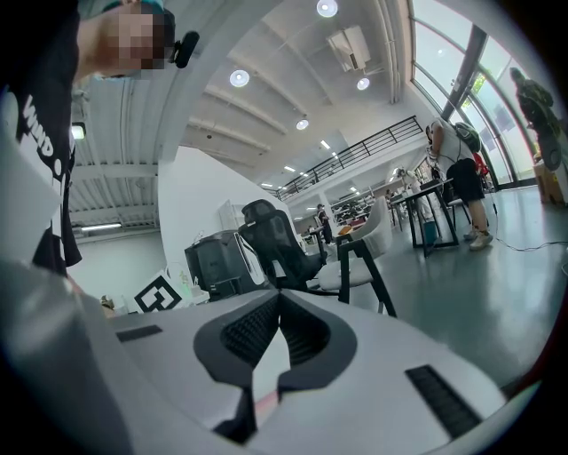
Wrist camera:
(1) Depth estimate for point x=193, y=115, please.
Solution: 356.6 centimeters
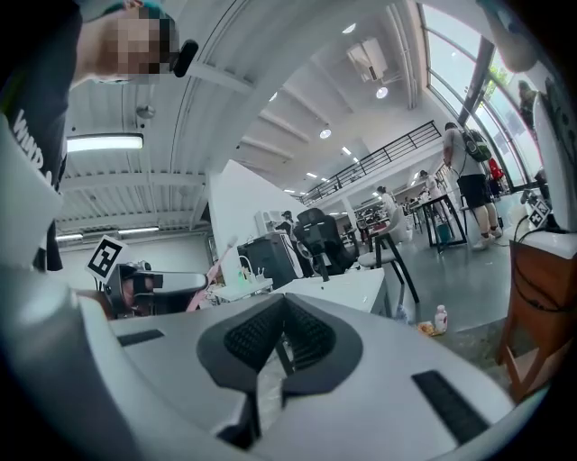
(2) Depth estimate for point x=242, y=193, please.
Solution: 332.4 centimeters
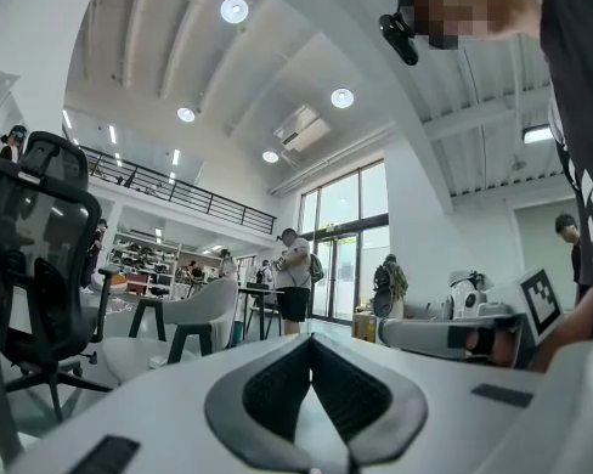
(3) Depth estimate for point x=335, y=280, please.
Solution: 475.2 centimeters
